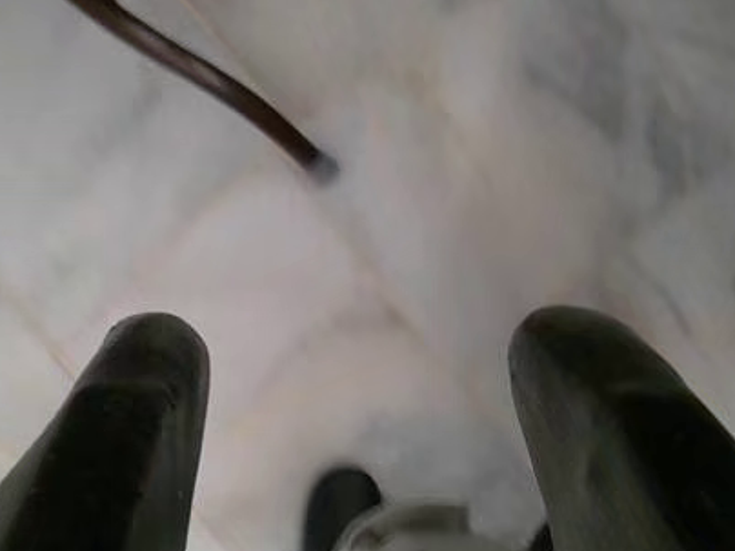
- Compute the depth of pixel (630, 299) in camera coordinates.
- 67.7 centimetres
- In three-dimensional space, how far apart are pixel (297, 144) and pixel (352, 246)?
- 10.1 centimetres
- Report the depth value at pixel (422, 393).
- 64.0 centimetres
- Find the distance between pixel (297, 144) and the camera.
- 61.0 centimetres
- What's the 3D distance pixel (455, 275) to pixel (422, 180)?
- 8.9 centimetres
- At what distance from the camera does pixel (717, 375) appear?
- 67.8 centimetres
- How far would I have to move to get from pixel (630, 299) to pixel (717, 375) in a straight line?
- 10.4 centimetres
